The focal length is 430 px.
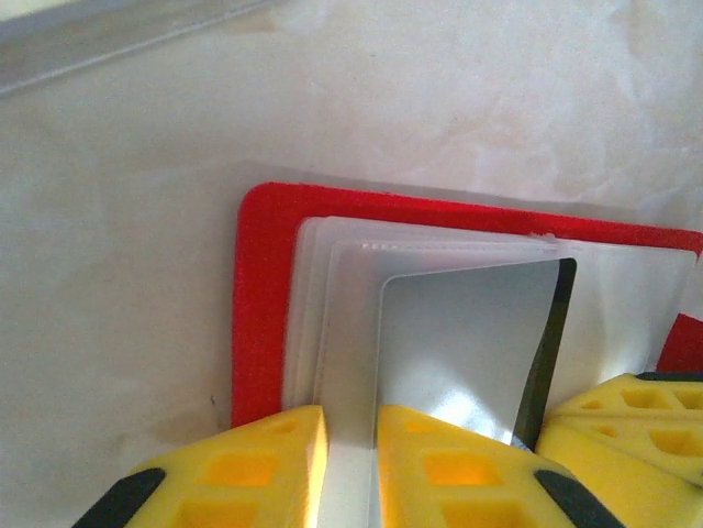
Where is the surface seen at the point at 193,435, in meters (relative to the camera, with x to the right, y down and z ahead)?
(-0.030, 0.034, 0.087)

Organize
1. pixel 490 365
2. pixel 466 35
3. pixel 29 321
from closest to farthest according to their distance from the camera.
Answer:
pixel 29 321 < pixel 466 35 < pixel 490 365

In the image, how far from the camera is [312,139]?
8.1 centimetres

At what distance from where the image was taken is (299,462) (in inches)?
2.64

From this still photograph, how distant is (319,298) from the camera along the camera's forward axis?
84mm

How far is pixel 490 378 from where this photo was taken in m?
0.111

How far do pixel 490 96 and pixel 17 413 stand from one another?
0.364 feet

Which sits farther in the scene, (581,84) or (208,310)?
(581,84)

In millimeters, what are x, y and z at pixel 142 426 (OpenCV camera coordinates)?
(-39, 30, 82)

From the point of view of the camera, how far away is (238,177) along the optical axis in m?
0.077

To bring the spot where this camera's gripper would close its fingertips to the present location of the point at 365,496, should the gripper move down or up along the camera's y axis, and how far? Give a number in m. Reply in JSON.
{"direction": "down", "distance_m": 0.019}

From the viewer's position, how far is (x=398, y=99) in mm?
87

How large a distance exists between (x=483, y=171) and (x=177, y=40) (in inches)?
2.74

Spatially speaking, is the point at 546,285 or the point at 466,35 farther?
the point at 546,285

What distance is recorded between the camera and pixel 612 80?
0.112m

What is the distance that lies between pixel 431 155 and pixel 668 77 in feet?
0.276

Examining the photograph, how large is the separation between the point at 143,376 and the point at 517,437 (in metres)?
0.102

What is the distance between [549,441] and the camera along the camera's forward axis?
12.0cm

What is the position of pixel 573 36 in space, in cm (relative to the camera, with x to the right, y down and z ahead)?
(5.5, -5.5, 10.3)

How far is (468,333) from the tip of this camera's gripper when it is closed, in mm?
36

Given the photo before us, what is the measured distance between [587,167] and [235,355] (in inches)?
4.08

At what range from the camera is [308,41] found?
0.250 ft

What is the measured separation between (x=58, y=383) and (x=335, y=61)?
2.96 inches

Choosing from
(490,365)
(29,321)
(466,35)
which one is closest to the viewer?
(29,321)

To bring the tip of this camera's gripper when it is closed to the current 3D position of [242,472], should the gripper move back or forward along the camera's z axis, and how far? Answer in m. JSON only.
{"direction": "back", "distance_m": 0.021}

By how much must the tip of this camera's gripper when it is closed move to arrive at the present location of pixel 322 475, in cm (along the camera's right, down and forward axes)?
(-0.6, 1.1, 0.1)

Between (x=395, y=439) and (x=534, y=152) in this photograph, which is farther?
(x=534, y=152)
